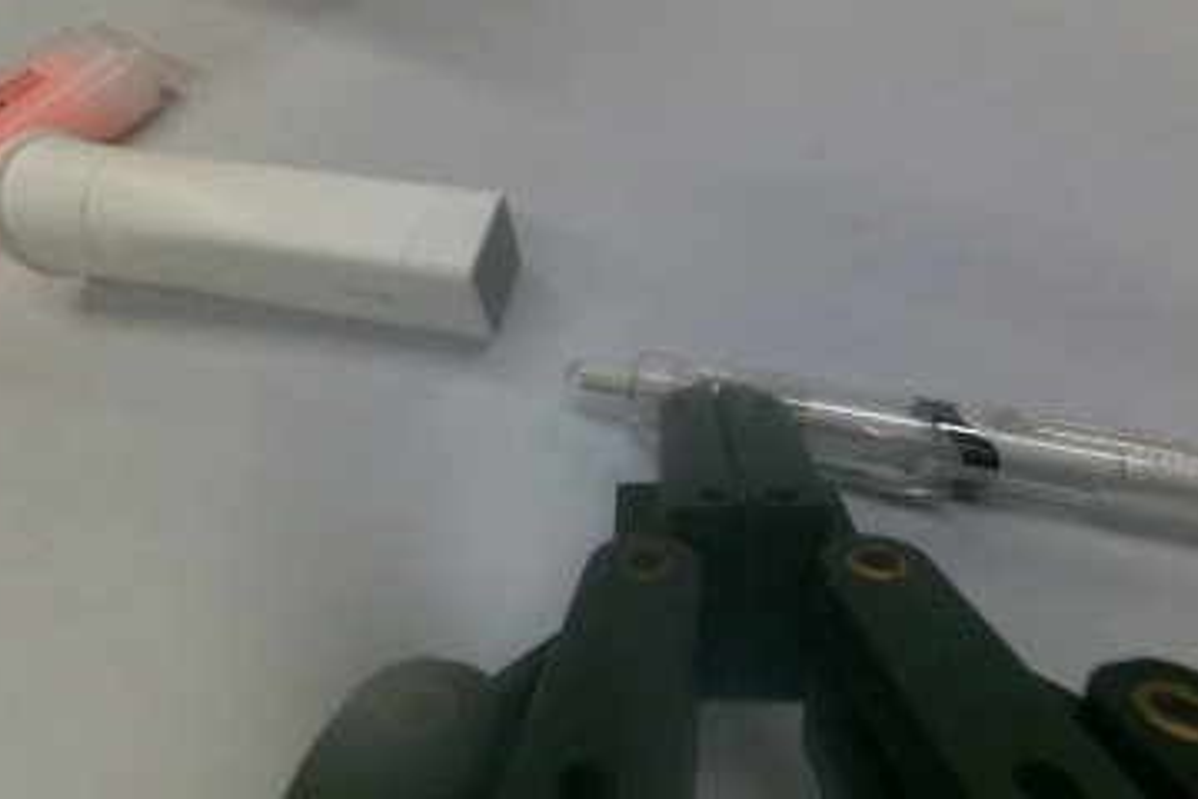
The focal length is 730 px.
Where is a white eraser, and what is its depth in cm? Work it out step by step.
Location: (344, 244)
Edge pixels: (240, 298), (260, 167)
Size in the image = sqrt((260 - 240)**2 + (298 - 167)**2) = 133 px
Actual size ~ 2.3 cm
Depth = focal length * actual size / size in the image = 730 * 2.3 / 133 = 12.6 cm
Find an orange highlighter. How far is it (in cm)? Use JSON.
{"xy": [84, 88], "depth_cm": 15.2}
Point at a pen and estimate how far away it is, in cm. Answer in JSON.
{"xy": [900, 444], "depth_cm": 10.2}
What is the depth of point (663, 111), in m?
0.16
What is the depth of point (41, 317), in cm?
13.9
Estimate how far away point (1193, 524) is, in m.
0.11
